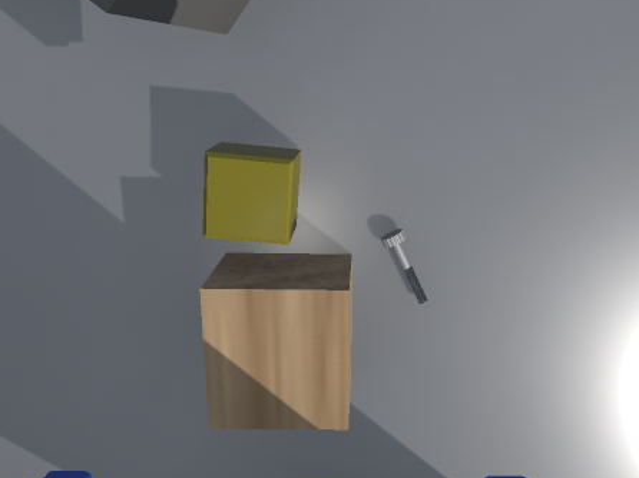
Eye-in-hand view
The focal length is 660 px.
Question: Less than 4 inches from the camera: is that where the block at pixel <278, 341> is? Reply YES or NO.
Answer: NO

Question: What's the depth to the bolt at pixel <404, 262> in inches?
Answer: approx. 7.8 inches

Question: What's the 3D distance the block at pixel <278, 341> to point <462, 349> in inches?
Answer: approx. 2.6 inches

